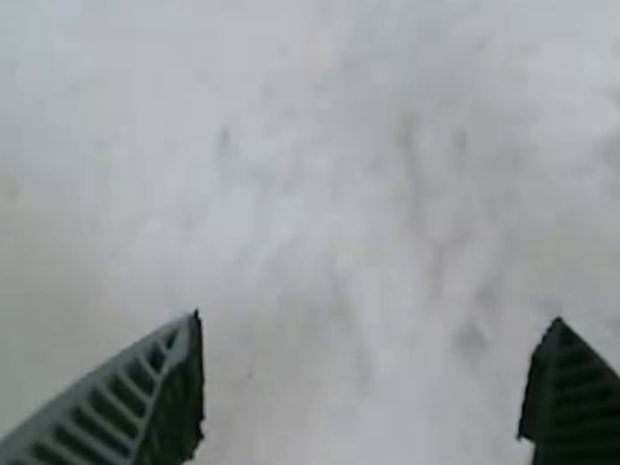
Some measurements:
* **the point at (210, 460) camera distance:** 17.5cm
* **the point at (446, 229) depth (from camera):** 19.4cm
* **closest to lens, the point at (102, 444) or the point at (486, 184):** the point at (102, 444)
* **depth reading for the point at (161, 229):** 19.5cm
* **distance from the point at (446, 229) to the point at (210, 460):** 7.6cm
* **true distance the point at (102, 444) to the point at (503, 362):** 10.9cm
